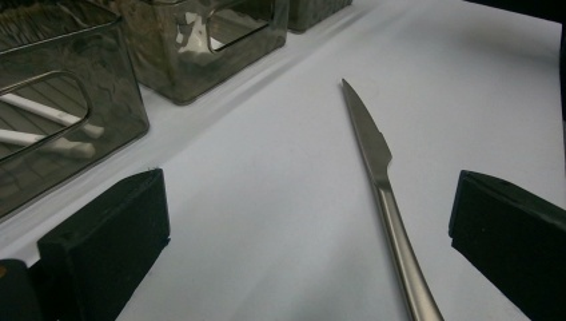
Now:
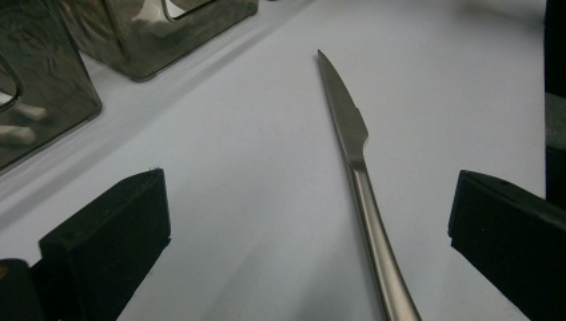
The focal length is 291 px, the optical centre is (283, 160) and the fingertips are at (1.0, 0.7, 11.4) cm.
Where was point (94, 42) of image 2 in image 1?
[144, 70]
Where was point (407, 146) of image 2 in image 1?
[429, 168]
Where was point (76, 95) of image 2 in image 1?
[129, 117]
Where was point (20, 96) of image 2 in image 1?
[87, 117]
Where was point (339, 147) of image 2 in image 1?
[365, 168]
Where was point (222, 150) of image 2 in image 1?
[255, 167]
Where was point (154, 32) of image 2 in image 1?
[197, 62]
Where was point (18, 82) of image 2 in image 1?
[90, 104]
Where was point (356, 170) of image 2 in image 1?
[381, 189]
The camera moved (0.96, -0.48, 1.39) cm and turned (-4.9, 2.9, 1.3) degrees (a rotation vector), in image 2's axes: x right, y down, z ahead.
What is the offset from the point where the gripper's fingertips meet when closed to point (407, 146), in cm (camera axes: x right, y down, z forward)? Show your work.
Same point in image 1: (429, 168)
Lens distortion: small
Corrected for the turn = (429, 168) rotated by (4.9, -2.9, -1.3) degrees = (411, 140)
Shift in y = 140 - 146 = -6 px, too small to triangulate
Depth by eye ~ 19.1 cm
Right of the camera = (x - centre x) * depth / focal length = (407 - 283) * 19.1 / 291 = 8.1 cm
Down from the camera = (y - centre y) * depth / focal length = (146 - 160) * 19.1 / 291 = -0.9 cm
Offset = (right, down, depth) - fingertips = (8.1, -0.9, 19.1) - (1.0, 0.7, 11.4) = (7.1, -1.6, 7.7) cm
Is that point where the fingertips would close? no
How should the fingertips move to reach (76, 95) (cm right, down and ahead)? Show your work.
Same point in image 1: (129, 117)
Lens distortion: small
Corrected for the turn = (129, 117) rotated by (4.9, -2.9, -1.3) degrees = (106, 93)
Shift in x = 106 - 76 = 30 px
Pixels from centre = 106 - 283 = -177 px
Depth = (focal length * move right - pixels from centre * move ahead) / shift = (291 * 0.96 - (-177) * 1.39) / 30 = (279.36 - (-246.03)) / 30 = 525.39 / 30 = 17.5 cm
Right of the camera ~ -12.6 cm
Down from the camera ~ -4.0 cm
Offset = (right, down, depth) - fingertips = (-12.6, -4.0, 17.5) - (1.0, 0.7, 11.4) = (-13.6, -4.7, 6.1) cm
Is that point where the fingertips would close? no
